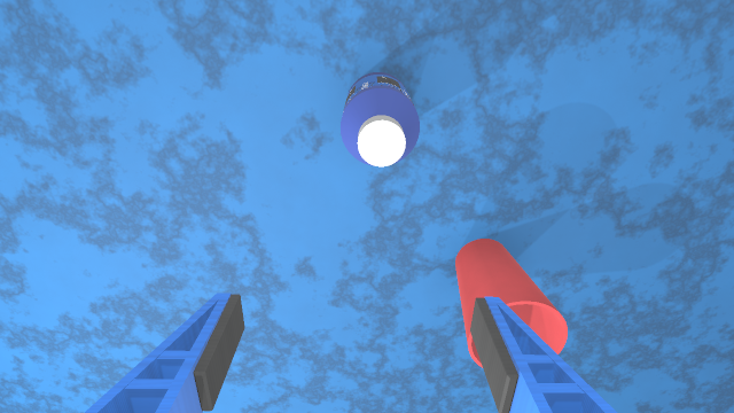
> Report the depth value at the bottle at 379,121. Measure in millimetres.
238 millimetres from the camera.
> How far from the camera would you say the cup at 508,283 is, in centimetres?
Approximately 32.5 centimetres.
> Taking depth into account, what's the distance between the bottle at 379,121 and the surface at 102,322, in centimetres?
It's about 43.0 centimetres.
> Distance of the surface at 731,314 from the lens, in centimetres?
Close to 45.1 centimetres.
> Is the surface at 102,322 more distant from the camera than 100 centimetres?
nope
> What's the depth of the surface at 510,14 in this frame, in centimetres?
About 31.6 centimetres from the camera.
